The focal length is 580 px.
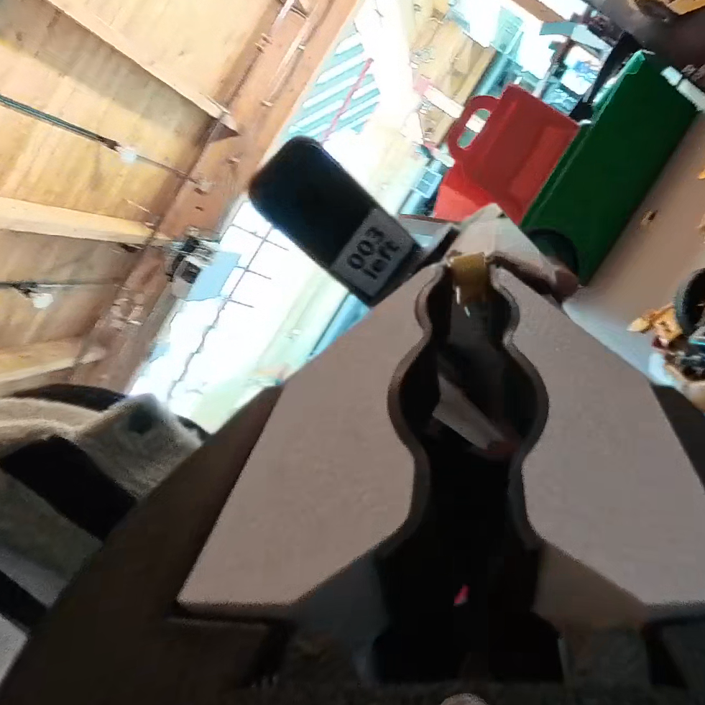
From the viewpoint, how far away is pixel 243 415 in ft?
0.315

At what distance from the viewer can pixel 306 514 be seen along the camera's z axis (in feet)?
0.253

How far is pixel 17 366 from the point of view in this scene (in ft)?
16.727

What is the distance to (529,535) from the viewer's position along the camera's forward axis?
68mm

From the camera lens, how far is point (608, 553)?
2.53 inches

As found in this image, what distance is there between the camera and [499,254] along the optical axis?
17.0cm

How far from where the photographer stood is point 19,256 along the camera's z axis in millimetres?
4674
